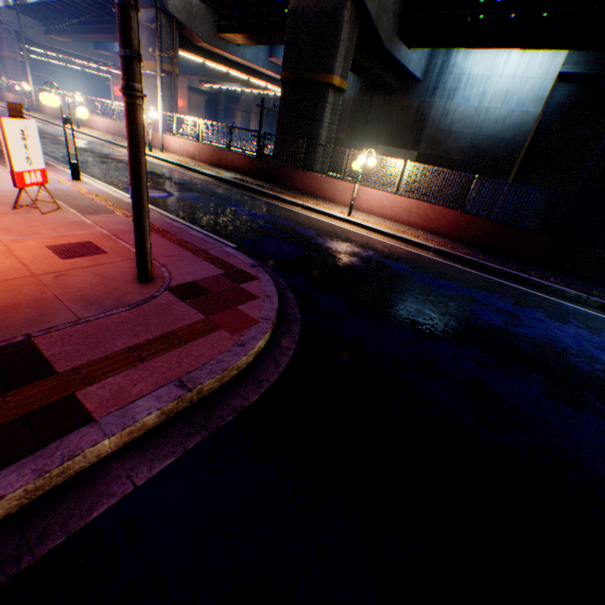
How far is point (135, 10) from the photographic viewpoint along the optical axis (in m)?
3.11

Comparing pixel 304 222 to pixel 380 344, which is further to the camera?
pixel 304 222

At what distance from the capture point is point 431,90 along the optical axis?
19.7 m

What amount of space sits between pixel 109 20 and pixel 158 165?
25137 mm

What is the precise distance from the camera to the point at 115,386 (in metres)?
2.77

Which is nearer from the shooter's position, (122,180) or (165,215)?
(165,215)

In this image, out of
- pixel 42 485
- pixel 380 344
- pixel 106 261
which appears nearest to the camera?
pixel 42 485

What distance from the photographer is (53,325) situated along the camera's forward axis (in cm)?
333

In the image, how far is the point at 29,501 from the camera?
2025mm

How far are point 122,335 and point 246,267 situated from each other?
8.75 feet

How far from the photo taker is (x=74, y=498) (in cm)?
211

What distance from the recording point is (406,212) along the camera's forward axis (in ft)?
39.3

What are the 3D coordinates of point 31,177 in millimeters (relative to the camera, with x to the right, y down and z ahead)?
(-5410, -2502, 6043)

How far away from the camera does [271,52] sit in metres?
25.6

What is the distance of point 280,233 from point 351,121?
1915 centimetres

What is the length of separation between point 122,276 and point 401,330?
4483mm

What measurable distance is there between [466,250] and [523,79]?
1441 cm

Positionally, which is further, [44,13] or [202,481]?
[44,13]

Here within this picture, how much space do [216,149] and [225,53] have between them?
11719 millimetres

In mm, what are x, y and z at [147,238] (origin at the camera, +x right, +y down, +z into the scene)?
(-2152, -888, 4211)

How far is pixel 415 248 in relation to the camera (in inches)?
399

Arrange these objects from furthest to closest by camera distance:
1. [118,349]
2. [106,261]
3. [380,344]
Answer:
[106,261]
[380,344]
[118,349]

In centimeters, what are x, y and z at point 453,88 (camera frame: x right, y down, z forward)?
(945, -1342, 1895)
